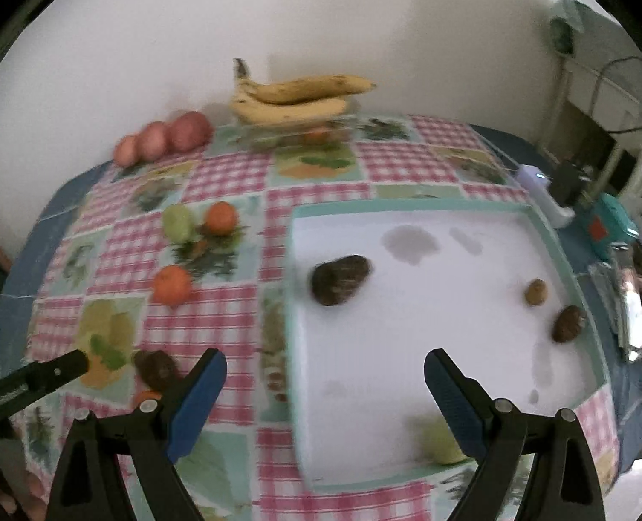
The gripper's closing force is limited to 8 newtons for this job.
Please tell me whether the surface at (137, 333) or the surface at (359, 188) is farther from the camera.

surface at (359, 188)

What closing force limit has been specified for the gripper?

8 newtons

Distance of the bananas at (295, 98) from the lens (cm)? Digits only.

34.1

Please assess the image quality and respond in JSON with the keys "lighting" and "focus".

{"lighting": "moderate indoor light", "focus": "slightly soft"}

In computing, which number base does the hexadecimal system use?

Base 16

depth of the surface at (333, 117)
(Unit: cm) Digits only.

32.1

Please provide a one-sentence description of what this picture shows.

Two dark gripper mechanisms extend over a table with a pink-and-white checked, fruit-patterned covering, on which various fruits and a white board with a pale green border are placed.

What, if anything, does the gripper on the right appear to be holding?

Nothing; its jaws are open.

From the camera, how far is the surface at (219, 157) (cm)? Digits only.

37.7

